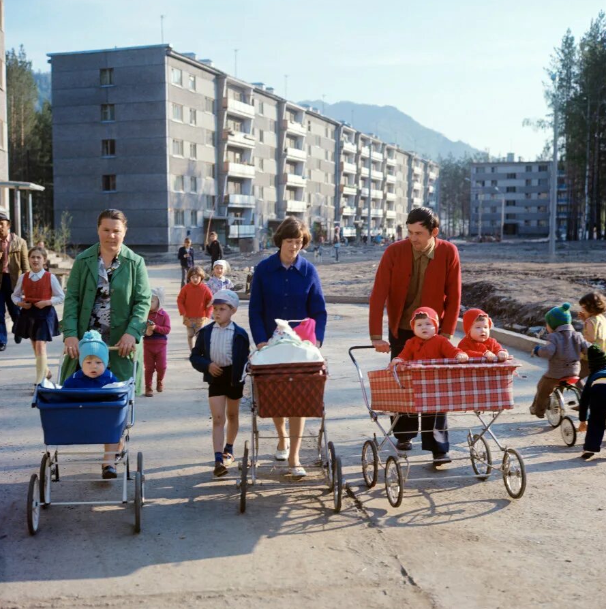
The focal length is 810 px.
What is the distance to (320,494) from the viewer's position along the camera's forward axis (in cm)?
565

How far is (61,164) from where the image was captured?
206 ft

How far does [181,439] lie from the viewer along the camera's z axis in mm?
7248

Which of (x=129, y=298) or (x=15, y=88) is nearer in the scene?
(x=129, y=298)

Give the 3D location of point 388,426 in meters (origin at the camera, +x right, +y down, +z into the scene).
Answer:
(0.83, 1.19, 7.97)

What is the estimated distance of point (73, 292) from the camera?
5.87 m

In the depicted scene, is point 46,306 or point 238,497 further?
point 46,306

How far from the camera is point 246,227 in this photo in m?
74.0

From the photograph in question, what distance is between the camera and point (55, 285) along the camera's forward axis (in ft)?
30.9

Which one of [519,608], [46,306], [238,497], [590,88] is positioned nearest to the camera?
[519,608]

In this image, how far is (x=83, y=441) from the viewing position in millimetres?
4841

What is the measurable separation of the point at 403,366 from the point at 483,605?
5.76 ft

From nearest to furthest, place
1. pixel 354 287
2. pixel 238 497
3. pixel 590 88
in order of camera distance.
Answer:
pixel 238 497, pixel 354 287, pixel 590 88

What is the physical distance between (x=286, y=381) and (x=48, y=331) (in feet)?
16.0

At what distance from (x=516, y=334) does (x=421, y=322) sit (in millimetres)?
7993

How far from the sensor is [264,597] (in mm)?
3917

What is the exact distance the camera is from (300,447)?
699cm

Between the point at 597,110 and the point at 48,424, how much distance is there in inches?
2606

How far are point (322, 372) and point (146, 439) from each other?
2.52 metres

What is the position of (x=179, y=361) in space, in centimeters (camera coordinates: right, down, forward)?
(-183, 84, 1206)

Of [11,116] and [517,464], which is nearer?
[517,464]

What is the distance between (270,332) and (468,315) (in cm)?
160

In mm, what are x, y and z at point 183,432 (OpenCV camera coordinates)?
(-1098, 1182, 7482)
